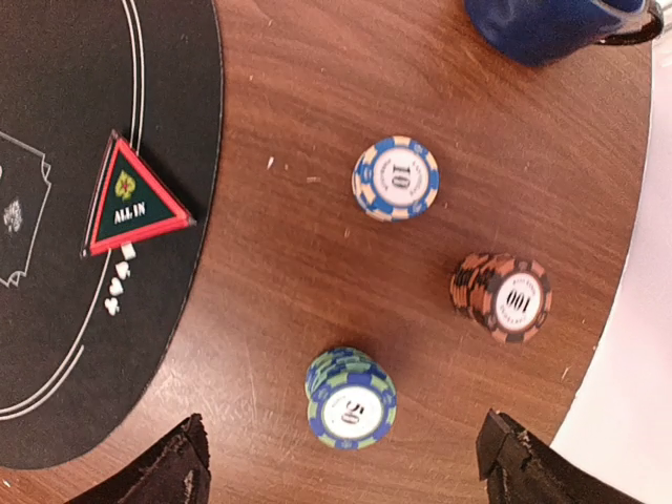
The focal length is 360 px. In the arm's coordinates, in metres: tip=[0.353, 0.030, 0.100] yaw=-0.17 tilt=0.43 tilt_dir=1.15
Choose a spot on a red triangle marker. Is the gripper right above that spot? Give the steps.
Red triangle marker: pixel (133, 209)
Where the gripper would land: (331, 377)
Error right in the picture: about -0.099 m
Error up in the picture: about 0.077 m
Picture right, in the arm's axes = (cos(yaw), sin(yaw)) = (cos(-0.17), sin(-0.17)) = (0.986, -0.169)
Picture up, in the arm's axes = (-sin(yaw), cos(yaw)) = (0.169, 0.986)
Move = error right * picture right + error up * picture up = -0.099 * (0.986, -0.169) + 0.077 * (0.169, 0.986) = (-0.085, 0.093) m
Goal = tip + move = (0.353, 0.030) + (-0.085, 0.093) = (0.268, 0.123) m
Length of the move = sqrt((-0.085)^2 + 0.093^2) = 0.126 m
Lined up (within 0.02 m)? 0.126 >= 0.02, so no
